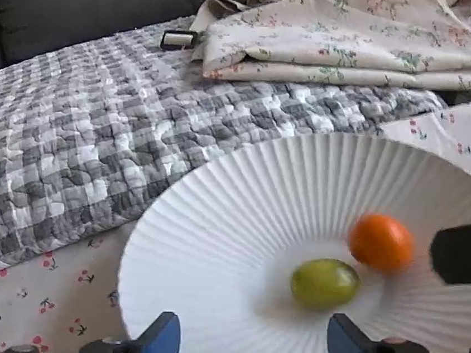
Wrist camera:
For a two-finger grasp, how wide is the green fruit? 2.7 centimeters
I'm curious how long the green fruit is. 3.7 centimeters
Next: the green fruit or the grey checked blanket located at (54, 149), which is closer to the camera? the green fruit
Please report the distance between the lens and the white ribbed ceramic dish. 24.4 centimeters
